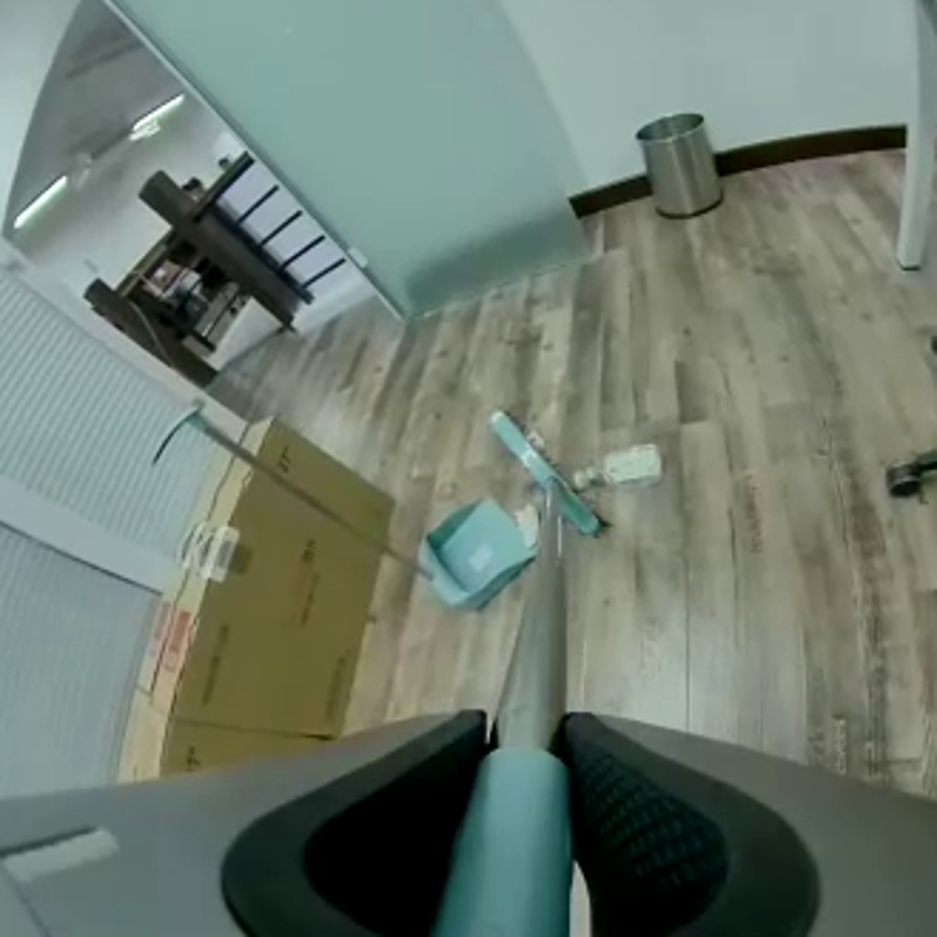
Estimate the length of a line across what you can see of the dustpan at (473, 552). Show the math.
Real size ≈ 25.2 cm
Edges: (435, 591), (509, 517)
Size in the image = √((509 − 435)² + (591 − 517)²) = 105 px
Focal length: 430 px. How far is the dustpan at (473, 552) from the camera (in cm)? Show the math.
Distance = focal length × real size ÷ size in the image = 430 × 25.2 ÷ 105 = 103.2 cm
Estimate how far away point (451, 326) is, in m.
1.59
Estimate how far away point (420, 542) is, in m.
1.15
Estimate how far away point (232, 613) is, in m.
0.78
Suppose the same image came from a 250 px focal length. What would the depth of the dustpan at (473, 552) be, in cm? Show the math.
Distance = focal length × real size ÷ size in the image = 250 × 25.2 ÷ 105 = 60.0 cm
